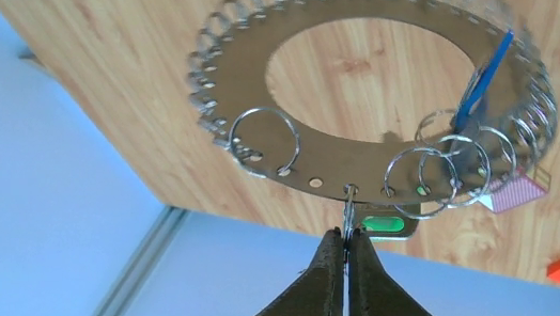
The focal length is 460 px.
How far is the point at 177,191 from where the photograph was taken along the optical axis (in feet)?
2.522

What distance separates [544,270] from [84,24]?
583mm

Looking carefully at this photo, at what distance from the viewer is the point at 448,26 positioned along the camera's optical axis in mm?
165

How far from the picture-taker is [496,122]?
0.142 m

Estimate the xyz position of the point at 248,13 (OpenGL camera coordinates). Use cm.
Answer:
(-1.1, 5.3, -17.8)

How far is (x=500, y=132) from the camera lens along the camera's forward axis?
140 mm

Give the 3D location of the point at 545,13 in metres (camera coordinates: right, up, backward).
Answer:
(0.175, 0.097, -0.286)

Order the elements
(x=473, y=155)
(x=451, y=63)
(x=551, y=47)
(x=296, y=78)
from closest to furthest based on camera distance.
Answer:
(x=473, y=155) → (x=551, y=47) → (x=451, y=63) → (x=296, y=78)

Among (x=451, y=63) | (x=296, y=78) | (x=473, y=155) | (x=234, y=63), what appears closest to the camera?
(x=473, y=155)

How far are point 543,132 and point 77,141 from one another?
26.45 inches

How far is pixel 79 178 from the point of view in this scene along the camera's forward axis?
717mm

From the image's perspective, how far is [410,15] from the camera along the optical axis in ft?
0.555

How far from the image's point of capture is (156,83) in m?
0.556

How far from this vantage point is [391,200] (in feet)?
0.455

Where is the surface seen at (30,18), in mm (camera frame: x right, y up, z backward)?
(-271, 153, -564)

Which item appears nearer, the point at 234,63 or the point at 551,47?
the point at 234,63

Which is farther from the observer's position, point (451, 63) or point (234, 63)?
point (451, 63)

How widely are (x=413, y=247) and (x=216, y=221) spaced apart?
0.377 m

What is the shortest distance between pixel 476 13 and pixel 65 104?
0.635 m

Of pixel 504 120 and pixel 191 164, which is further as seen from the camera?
pixel 191 164

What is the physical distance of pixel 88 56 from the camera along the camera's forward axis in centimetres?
57.2

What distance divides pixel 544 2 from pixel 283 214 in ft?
1.521

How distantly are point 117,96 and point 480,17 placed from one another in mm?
530
